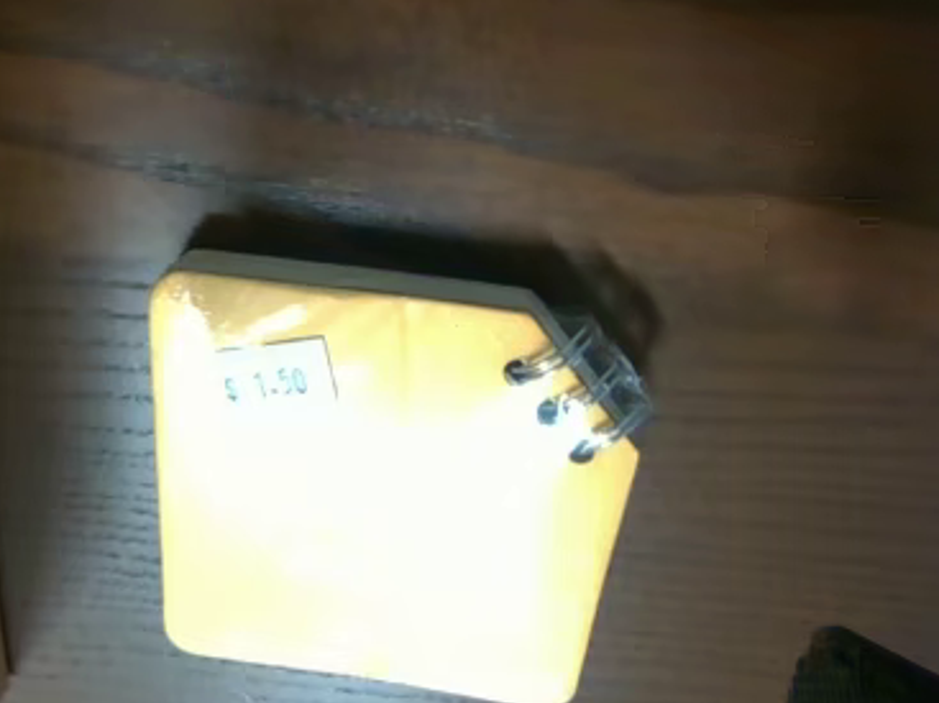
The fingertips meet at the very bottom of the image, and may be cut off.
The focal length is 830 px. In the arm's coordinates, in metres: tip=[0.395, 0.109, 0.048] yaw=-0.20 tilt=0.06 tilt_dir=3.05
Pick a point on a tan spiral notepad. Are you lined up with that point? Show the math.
Tan spiral notepad: at (397, 458)
Spot straight below the gripper: (399, 475)
Error right in the picture ~ -0.001 m
Error up in the picture ~ 0.003 m
Picture right, in the arm's axes = (cos(yaw), sin(yaw)) = (cos(-0.20), sin(-0.20)) = (0.980, -0.199)
Picture up, in the arm's axes = (-sin(yaw), cos(yaw)) = (0.199, 0.980)
Move = error right * picture right + error up * picture up = -0.001 * (0.980, -0.199) + 0.003 * (0.199, 0.980) = (0.000, 0.003) m
New position = tip + move = (0.395, 0.109) + (0.000, 0.003) = (0.395, 0.112) m
Length of the move = sqrt(0.000**2 + 0.003**2) = 0.003 m
Lined up (within 0.02 m)? 0.003 < 0.02, so yes
